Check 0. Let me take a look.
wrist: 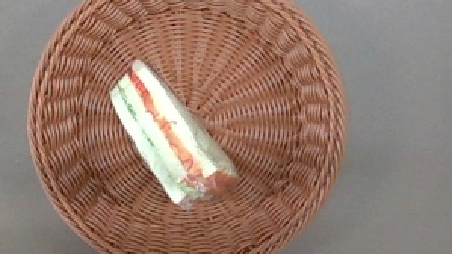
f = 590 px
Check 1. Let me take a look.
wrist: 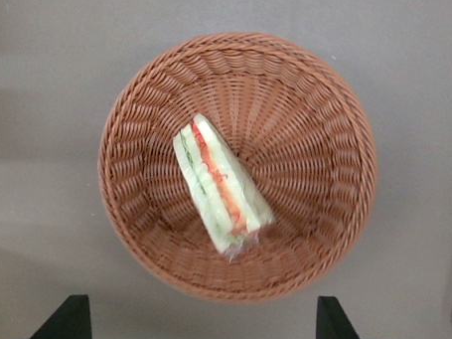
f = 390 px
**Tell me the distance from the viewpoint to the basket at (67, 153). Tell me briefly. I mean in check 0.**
Approximately 57.6 cm.

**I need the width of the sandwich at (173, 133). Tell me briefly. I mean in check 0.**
Around 5.5 cm across.

